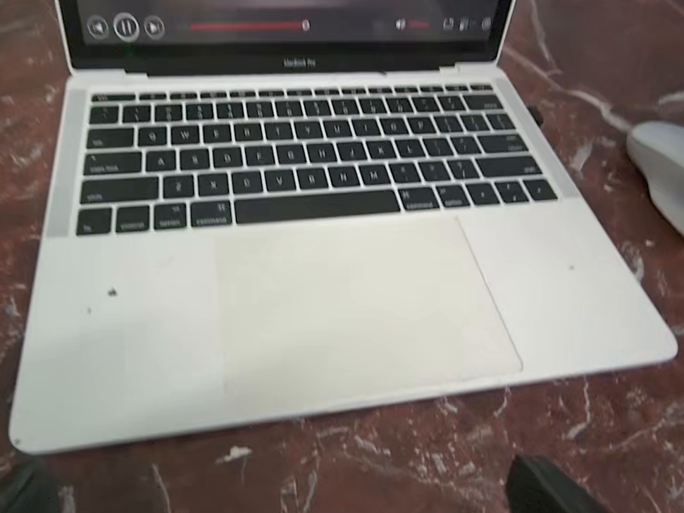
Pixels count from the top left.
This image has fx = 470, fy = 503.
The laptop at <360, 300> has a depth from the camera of 23.4 centimeters.
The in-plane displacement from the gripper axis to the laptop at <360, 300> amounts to 3.9 centimeters to the right and 5.6 centimeters down.
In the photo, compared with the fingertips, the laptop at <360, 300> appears higher.
